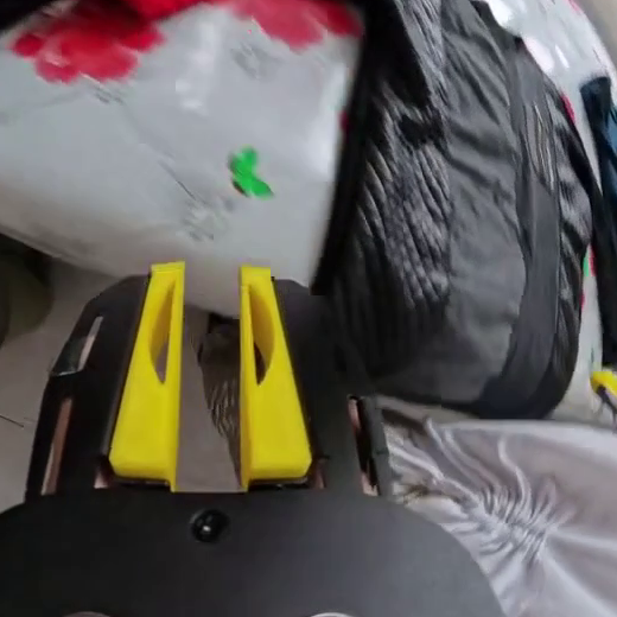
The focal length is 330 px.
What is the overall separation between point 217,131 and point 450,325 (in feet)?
0.84

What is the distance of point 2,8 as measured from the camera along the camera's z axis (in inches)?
3.90

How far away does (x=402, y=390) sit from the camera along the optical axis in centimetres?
35.3

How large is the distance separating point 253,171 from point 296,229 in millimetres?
53

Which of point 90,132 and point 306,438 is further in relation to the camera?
point 90,132

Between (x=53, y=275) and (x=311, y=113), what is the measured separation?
3.277 ft

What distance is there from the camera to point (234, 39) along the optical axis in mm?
213

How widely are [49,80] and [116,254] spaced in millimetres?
143

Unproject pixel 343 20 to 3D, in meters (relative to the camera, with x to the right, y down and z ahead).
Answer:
(0.055, -0.282, 0.259)

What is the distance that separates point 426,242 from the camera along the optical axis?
11.18 inches

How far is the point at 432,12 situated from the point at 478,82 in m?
0.10

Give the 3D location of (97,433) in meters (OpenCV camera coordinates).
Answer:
(-0.043, 0.028, 0.059)

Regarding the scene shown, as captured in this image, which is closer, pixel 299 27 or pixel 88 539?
pixel 88 539

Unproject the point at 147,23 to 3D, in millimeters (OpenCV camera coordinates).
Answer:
(-113, -225, 176)

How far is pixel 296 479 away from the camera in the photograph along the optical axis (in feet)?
0.22

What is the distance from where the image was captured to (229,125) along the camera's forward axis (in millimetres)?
215

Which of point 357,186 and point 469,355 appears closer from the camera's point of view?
point 357,186

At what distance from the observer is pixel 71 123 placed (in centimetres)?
16.0

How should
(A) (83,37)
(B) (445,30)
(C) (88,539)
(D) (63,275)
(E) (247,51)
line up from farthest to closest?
1. (D) (63,275)
2. (B) (445,30)
3. (E) (247,51)
4. (A) (83,37)
5. (C) (88,539)

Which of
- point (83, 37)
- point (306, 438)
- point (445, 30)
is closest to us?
point (306, 438)

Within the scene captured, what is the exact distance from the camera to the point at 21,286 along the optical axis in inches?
22.25

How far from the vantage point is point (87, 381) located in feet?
0.22

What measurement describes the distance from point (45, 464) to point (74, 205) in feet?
0.61
